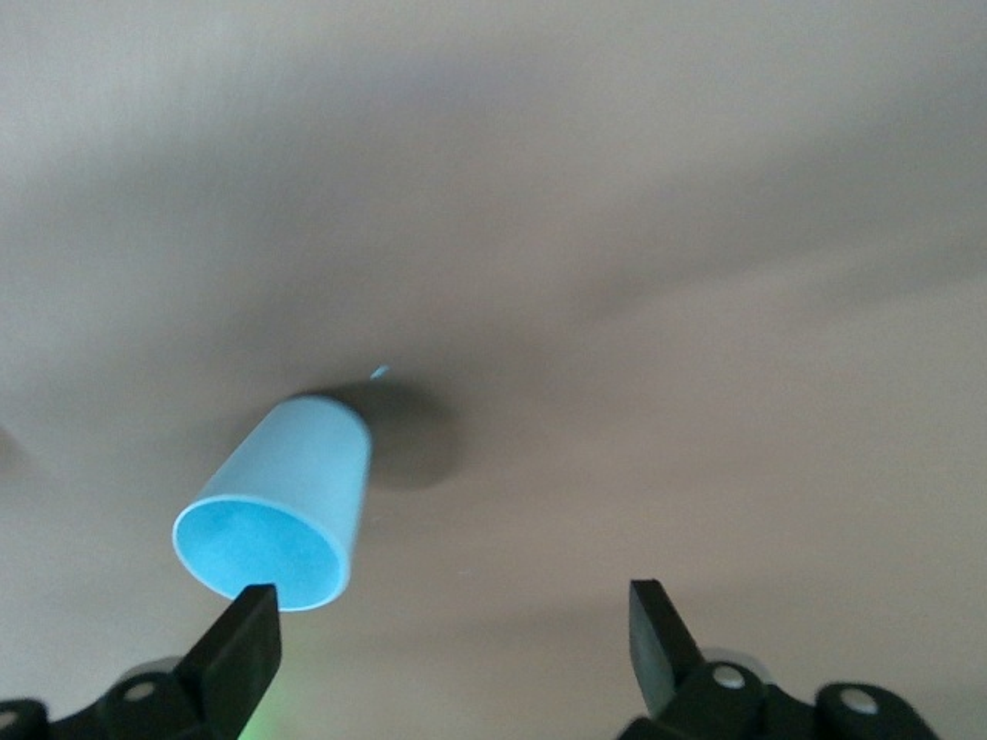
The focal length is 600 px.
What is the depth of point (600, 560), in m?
0.359
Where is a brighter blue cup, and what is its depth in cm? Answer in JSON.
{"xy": [289, 543], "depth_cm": 27.8}
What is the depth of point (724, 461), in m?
0.309
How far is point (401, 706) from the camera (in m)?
0.469
